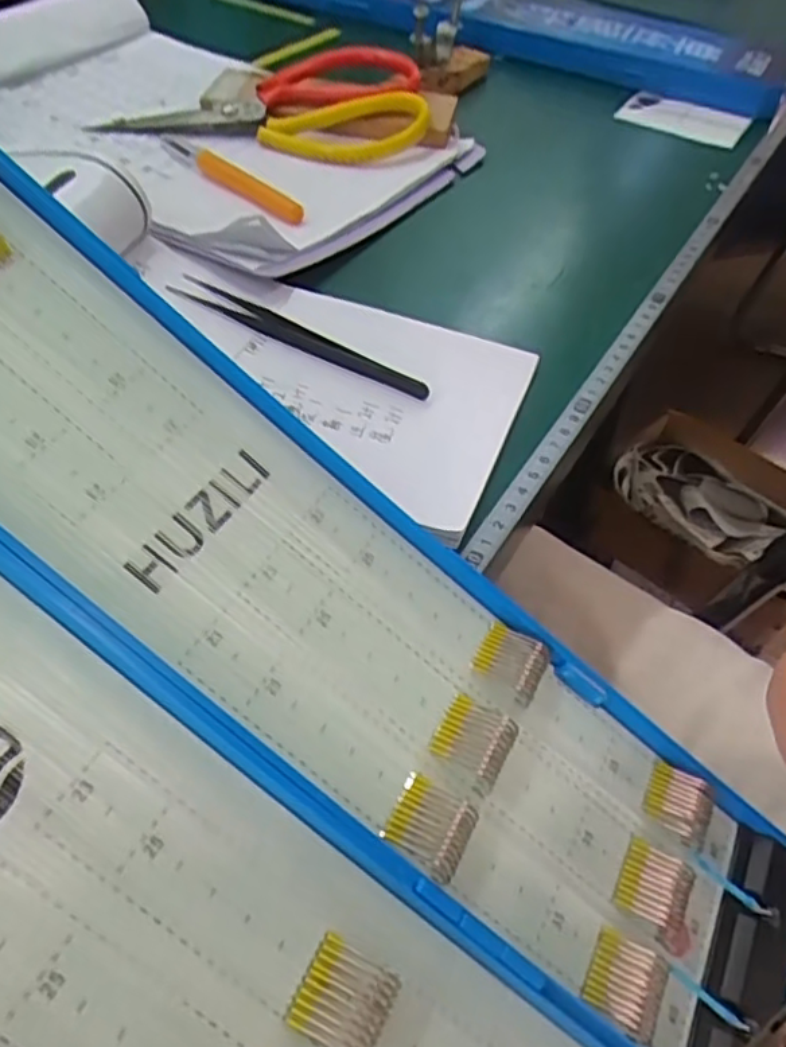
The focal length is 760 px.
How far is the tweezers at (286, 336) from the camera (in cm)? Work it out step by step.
Edge pixels: (171, 285), (419, 400)
Physical span parallel to the image plane ~ 11.8 cm
Span in the image = sqrt((419 - 171)**2 + (400 - 285)**2) = 273 px
Distance = focal length * physical span / span in the image = 760 * 11.8 / 273 = 32.8 cm
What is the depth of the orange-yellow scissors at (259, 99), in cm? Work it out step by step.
Edge pixels: (92, 125), (428, 125)
Physical span parallel to the image plane ~ 20.9 cm
Span in the image = 428 - 92 = 336 px
Distance = focal length * physical span / span in the image = 760 * 20.9 / 336 = 47.3 cm
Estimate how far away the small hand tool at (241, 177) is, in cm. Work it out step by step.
Edge pixels: (163, 139), (303, 219)
Physical span parallel to the image plane ~ 8.9 cm
Span in the image = sqrt((303 - 163)**2 + (219 - 139)**2) = 161 px
Distance = focal length * physical span / span in the image = 760 * 8.9 / 161 = 42.0 cm
